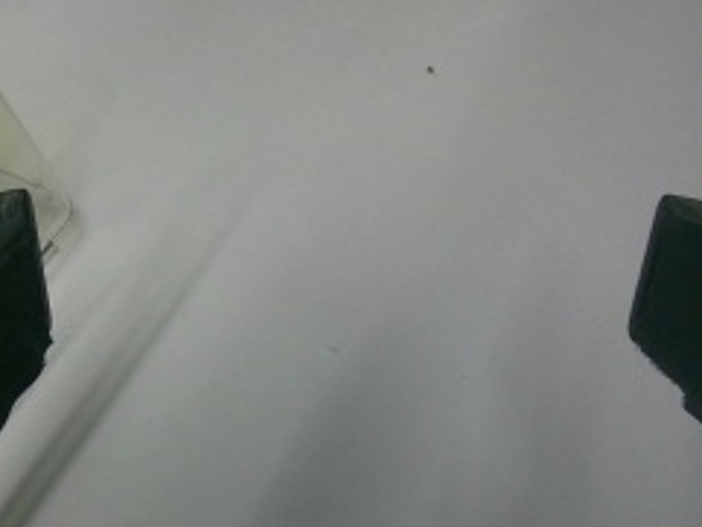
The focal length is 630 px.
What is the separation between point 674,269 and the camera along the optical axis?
89 millimetres

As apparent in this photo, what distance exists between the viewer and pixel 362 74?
196 mm

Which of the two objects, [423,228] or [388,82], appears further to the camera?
[388,82]

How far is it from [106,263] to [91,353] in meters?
0.027

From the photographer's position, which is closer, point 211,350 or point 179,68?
point 211,350

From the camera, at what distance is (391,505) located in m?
0.126

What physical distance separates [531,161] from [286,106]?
73 mm

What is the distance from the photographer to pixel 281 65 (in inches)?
7.97

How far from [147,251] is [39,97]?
0.277 feet

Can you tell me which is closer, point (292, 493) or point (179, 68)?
point (292, 493)

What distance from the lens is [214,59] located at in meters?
0.207

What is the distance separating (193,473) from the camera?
13.2 cm

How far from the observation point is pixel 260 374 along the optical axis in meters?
0.144

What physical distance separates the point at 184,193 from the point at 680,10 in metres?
0.161

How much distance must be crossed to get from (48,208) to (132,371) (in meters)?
0.057

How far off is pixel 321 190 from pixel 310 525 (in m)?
0.085

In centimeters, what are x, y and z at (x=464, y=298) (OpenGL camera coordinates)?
(2.6, -0.8, -15.0)

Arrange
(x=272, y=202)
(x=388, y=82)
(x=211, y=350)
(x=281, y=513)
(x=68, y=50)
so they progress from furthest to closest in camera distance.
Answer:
(x=68, y=50) → (x=388, y=82) → (x=272, y=202) → (x=211, y=350) → (x=281, y=513)

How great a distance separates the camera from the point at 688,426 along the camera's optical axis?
0.429 ft

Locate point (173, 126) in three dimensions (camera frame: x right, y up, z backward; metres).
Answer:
(-0.056, 0.043, -0.191)

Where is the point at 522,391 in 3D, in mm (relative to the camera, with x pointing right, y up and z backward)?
(36, -27, -137)

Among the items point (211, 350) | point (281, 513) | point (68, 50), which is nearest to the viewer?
point (281, 513)

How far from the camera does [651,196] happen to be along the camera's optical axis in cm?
16.3
